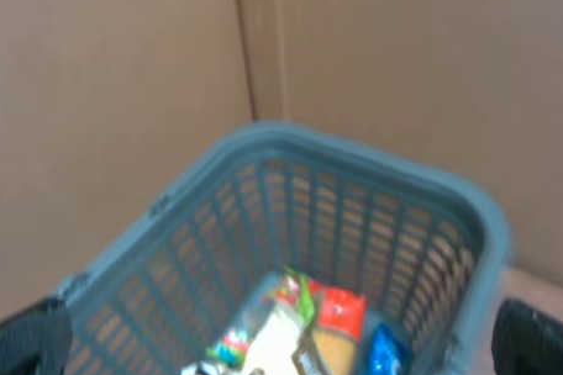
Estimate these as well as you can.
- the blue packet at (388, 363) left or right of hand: Right.
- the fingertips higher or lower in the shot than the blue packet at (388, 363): Higher.
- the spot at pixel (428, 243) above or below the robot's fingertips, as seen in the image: Above.
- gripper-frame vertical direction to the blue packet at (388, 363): Down.
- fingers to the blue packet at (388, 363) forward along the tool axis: 252 millimeters.
